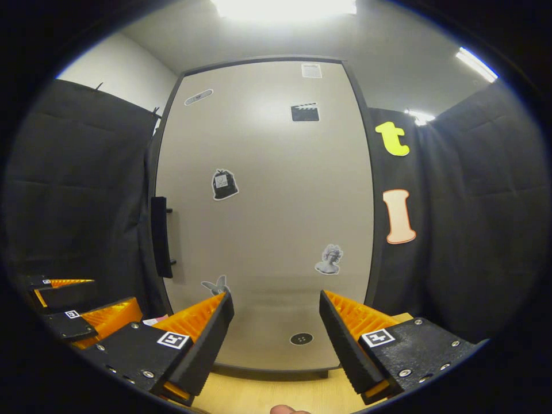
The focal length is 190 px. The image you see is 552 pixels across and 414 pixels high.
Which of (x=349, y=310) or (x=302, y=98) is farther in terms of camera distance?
(x=302, y=98)

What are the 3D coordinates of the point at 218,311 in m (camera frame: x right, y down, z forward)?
(-0.044, 0.091, 0.115)

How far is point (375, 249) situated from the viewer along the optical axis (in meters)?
0.249

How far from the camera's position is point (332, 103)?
26.4 centimetres

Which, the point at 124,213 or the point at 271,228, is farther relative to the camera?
the point at 124,213

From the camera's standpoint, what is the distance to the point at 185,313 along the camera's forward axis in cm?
10.0

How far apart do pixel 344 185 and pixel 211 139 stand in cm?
23.1

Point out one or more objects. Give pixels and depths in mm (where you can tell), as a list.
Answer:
- wooden table (263, 394)
- handle (160, 237): 249 mm
- cabinet door (265, 213): 265 mm

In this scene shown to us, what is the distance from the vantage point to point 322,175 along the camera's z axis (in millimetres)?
260

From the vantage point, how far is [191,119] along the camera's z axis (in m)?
0.285

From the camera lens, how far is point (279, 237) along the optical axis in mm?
262

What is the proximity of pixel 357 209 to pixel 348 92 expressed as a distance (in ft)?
0.820

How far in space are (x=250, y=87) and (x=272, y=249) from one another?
333 millimetres

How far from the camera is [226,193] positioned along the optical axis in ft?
0.891

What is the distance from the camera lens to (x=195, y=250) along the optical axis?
274 mm

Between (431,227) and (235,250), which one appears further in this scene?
(431,227)

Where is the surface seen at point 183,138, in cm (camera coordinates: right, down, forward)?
(-16.8, -14.4, 28.4)

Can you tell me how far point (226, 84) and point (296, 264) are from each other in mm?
403
